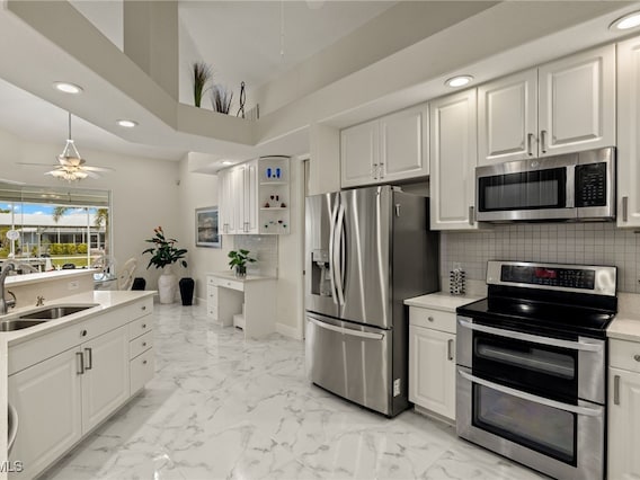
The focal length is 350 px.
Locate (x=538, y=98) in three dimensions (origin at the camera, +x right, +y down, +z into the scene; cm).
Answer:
(136, -88, 222)

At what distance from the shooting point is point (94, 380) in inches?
90.4

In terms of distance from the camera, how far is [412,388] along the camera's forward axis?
2.70 metres

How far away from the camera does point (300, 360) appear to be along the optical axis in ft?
13.0

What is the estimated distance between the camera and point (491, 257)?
2781 mm

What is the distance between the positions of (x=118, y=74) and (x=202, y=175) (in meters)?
4.88

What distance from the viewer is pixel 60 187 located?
20.8 feet

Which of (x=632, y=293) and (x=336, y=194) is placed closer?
(x=632, y=293)

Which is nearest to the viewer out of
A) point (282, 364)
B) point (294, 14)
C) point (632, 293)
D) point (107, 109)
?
point (632, 293)

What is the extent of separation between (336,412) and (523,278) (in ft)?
5.75

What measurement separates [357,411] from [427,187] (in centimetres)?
200

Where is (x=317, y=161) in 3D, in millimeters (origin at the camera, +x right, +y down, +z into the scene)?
(-33, -740, 3263)

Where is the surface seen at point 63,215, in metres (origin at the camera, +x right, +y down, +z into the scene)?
(-5.00, -0.47, 6.51)

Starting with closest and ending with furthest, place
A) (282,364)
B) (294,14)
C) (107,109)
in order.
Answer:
(107,109)
(294,14)
(282,364)

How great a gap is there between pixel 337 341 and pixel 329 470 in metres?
1.00

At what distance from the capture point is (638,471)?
69.9 inches

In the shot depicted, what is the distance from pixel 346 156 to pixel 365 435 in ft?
7.79

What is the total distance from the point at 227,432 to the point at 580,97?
3.15m

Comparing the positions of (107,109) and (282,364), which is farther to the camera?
(282,364)

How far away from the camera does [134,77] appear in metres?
2.51

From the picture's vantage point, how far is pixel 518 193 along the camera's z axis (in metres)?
2.33

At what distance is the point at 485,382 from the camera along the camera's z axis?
2.26m
